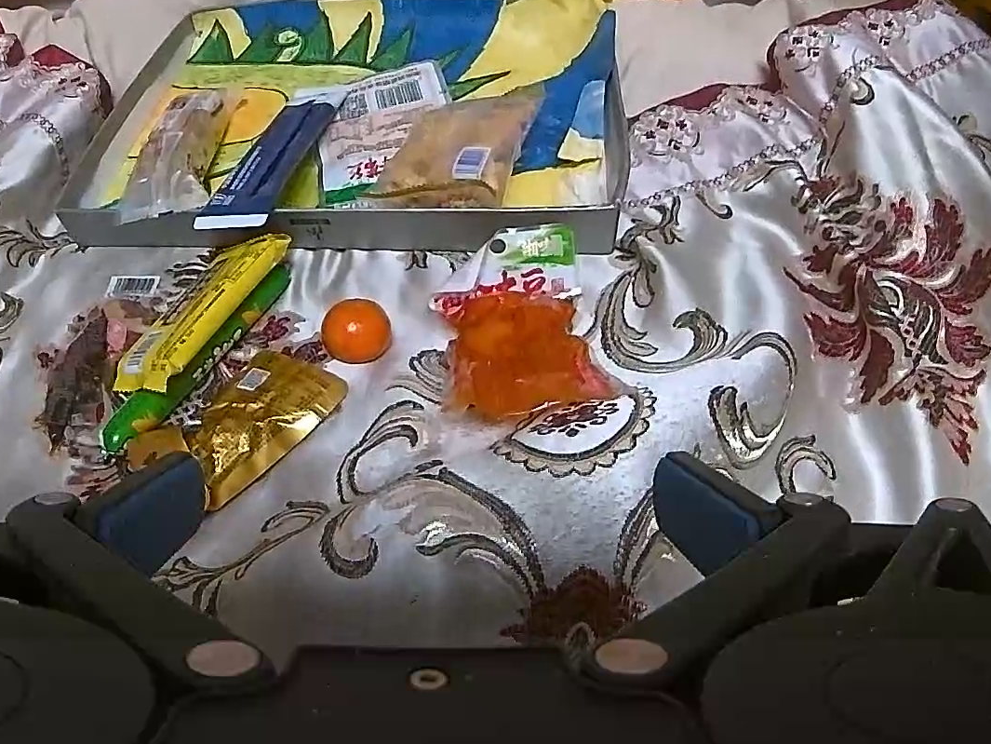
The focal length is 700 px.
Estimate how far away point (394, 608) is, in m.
0.202
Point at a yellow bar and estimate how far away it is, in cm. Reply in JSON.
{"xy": [201, 319], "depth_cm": 33.2}
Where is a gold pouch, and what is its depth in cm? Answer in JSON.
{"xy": [261, 421], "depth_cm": 30.2}
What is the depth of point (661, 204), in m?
0.403
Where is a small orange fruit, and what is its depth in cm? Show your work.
Location: (357, 330)
Edge pixels: (320, 331), (392, 331)
Apparent size = 392 − 320 = 72 px
Real size ≈ 3.5 cm
Distance from the camera = focal length × real size / apparent size = 700 × 3.5 / 72 = 34.0 cm
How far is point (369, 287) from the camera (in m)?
0.375
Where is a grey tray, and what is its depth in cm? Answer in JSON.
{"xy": [382, 234], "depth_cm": 38.5}
